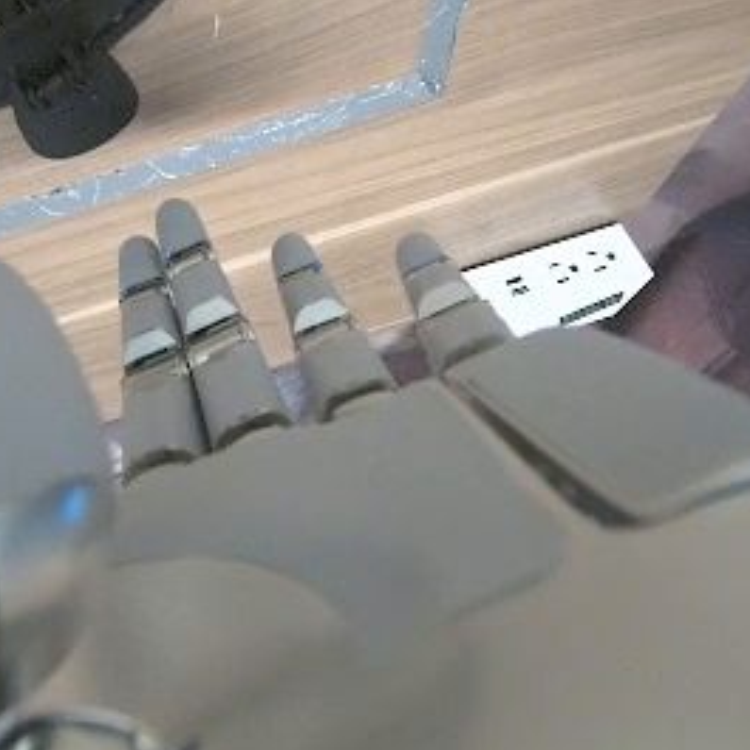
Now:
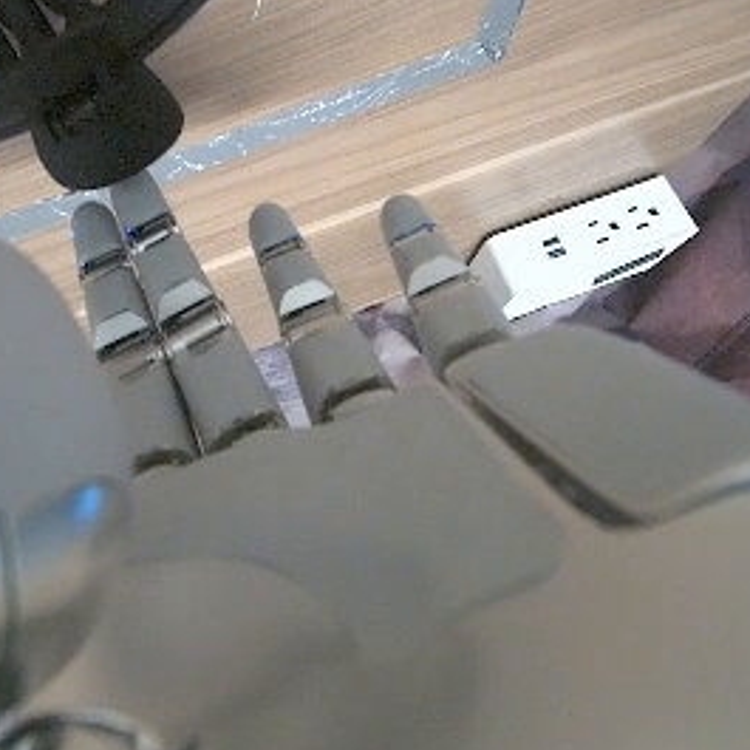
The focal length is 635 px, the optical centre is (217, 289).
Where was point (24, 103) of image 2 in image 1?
[3, 71]
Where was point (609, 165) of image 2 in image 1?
[565, 209]
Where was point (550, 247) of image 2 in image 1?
[514, 285]
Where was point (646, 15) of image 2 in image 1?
[572, 61]
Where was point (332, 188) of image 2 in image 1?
[298, 208]
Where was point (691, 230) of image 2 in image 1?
[648, 275]
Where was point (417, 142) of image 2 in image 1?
[374, 170]
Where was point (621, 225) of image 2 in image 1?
[580, 267]
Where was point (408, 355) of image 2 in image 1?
hidden
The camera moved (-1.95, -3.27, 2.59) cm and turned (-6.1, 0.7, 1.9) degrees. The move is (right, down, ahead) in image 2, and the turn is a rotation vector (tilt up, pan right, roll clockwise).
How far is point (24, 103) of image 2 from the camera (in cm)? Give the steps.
In image 1: (3, 71)
Lens distortion: small, but non-square pixels can throw off triangulation
Estimated depth ≈ 14.8 cm
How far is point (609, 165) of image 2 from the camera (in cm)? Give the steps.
In image 1: (565, 209)
Lens distortion: small, but non-square pixels can throw off triangulation
Estimated depth ≈ 41.1 cm
